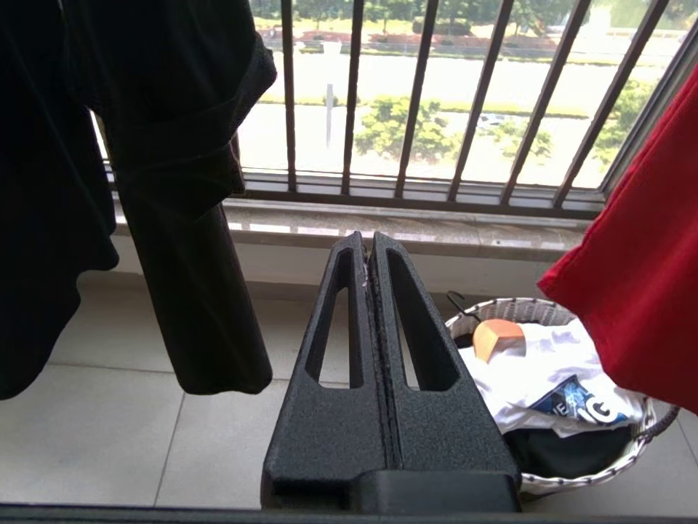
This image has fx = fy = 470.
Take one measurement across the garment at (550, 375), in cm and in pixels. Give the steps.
True span ≈ 21.1 cm
Edges: (541, 325), (561, 436)
Span in pixels = sqrt((561 - 541)^2 + (436 - 325)^2) = 113 px
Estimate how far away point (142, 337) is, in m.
1.189
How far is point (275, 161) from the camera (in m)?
1.236
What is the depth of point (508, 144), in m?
1.187
